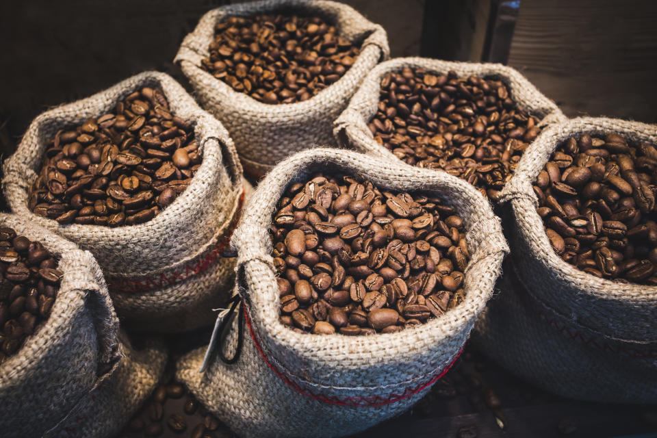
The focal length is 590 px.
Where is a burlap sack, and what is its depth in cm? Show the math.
Position in the image: (372, 88)
Edge pixels: (333, 123), (532, 86)
Apparent size = sqrt((532 - 333)^2 + (123 - 86)^2) = 202 px
Real size ≈ 11.2 cm
Depth = focal length * real size / apparent size = 590 * 11.2 / 202 = 32.7 cm
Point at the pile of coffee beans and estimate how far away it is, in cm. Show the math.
Position in the image: (364, 257)
Edge pixels: (274, 249), (465, 265)
Apparent size = sqrt((465 - 274)^2 + (265 - 249)^2) = 192 px
Real size ≈ 8.6 cm
Depth = focal length * real size / apparent size = 590 * 8.6 / 192 = 26.4 cm
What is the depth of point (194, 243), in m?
0.288
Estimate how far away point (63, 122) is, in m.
0.318
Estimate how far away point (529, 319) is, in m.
0.294
